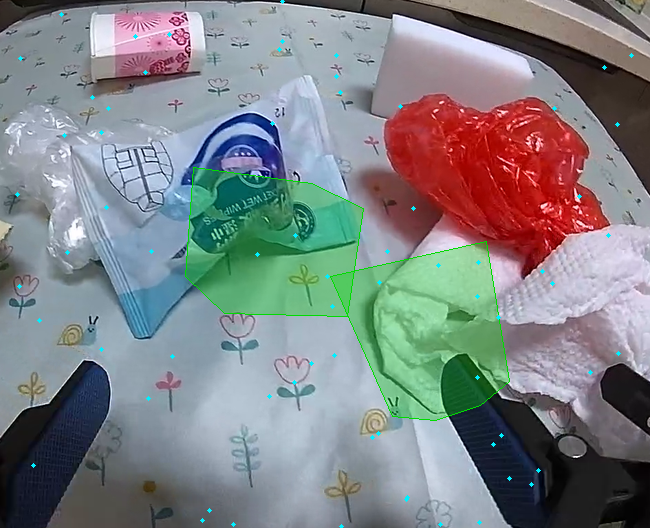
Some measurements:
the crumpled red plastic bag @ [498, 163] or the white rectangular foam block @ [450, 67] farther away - the white rectangular foam block
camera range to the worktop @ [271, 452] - 15 centimeters
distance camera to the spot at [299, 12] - 38 centimeters
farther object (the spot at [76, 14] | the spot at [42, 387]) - the spot at [76, 14]
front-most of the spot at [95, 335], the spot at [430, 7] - the spot at [95, 335]
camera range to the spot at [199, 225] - 15 centimeters
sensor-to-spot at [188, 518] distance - 13 centimeters
